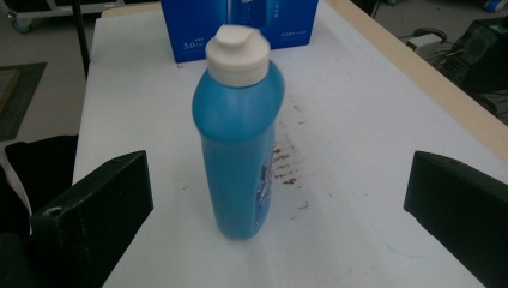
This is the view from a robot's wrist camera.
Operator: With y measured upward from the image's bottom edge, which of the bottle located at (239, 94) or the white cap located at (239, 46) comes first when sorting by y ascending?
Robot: The bottle
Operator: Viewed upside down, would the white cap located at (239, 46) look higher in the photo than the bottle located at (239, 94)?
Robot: No
